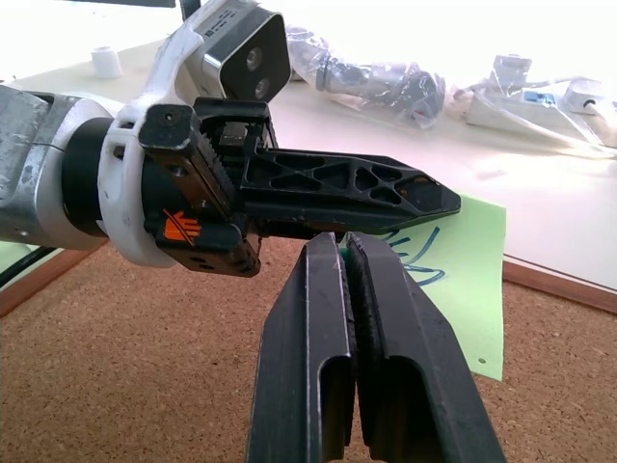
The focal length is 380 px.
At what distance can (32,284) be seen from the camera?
0.243 metres

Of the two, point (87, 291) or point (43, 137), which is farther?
point (87, 291)

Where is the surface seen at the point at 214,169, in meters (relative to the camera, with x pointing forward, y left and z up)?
(0.114, 0.027, 0.019)

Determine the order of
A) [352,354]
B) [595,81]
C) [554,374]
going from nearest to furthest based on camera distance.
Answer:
[352,354]
[554,374]
[595,81]

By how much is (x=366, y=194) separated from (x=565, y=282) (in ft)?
0.583

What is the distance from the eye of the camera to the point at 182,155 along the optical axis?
10.2 cm

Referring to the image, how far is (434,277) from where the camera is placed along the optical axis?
0.126 metres

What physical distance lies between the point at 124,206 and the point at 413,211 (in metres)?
0.098

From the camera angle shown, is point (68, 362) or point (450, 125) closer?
point (68, 362)

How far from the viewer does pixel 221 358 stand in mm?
198

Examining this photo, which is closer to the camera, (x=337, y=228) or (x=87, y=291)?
(x=337, y=228)

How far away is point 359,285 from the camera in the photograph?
75 mm

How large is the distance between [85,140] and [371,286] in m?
0.120

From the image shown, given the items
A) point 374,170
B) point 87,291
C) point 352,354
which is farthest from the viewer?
point 87,291

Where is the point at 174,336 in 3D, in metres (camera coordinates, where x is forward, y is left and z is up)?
(0.210, 0.072, -0.059)

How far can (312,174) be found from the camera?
0.137 m

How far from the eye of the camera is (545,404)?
0.176m

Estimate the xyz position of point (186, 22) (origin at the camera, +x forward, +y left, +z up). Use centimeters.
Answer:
(15.4, 4.8, 8.6)

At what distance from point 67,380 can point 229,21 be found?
0.191 meters

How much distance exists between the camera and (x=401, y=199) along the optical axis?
0.136 metres

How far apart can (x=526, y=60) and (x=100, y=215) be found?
0.447 metres

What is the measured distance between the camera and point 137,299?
231 mm

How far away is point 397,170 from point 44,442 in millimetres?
194
